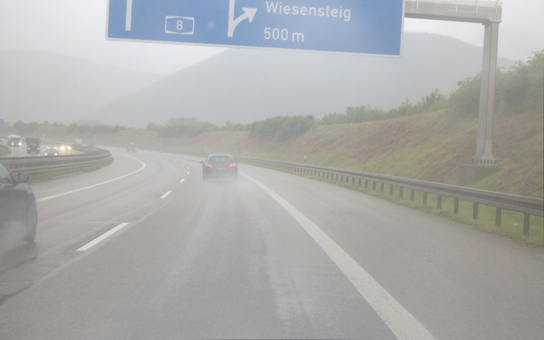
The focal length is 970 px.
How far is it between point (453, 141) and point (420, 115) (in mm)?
1544

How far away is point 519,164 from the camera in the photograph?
36200mm

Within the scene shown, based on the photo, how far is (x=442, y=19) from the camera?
36.0m

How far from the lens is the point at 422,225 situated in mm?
36206

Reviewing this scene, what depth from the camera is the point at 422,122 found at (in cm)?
3636

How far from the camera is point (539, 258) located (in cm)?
1394

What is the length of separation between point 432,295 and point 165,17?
1421cm

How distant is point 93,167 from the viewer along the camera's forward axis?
35800 millimetres

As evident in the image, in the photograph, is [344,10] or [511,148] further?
[511,148]

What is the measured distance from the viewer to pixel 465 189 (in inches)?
1419

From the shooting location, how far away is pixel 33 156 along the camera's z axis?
35501 millimetres

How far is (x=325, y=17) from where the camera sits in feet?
118

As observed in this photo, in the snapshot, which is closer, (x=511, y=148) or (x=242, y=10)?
(x=242, y=10)

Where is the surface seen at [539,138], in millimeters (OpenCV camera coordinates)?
(10668, -1095, 38437)

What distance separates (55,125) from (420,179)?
44.8ft

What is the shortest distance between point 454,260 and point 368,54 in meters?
8.25

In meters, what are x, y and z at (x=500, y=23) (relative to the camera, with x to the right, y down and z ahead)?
(8.46, -5.20, 35.64)

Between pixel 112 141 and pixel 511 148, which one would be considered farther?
pixel 511 148

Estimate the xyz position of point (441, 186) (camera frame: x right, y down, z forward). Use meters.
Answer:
(6.40, 0.75, 36.25)

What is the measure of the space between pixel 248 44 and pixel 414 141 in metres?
7.19

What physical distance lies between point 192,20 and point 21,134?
7511 millimetres
